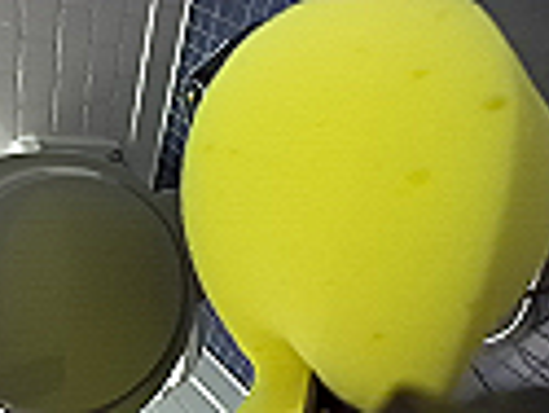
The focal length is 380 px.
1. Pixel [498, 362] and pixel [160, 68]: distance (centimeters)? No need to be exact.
Close to 108 centimetres.
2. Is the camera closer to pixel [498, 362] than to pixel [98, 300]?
No
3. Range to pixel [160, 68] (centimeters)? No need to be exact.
Pixel [160, 68] sits about 105 centimetres away.
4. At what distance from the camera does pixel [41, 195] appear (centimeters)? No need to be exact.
Roughly 17 centimetres.
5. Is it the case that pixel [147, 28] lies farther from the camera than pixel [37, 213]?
Yes
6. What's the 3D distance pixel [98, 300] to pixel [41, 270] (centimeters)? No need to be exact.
I'd say 3 centimetres.
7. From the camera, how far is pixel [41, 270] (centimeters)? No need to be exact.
Pixel [41, 270] sits about 16 centimetres away.
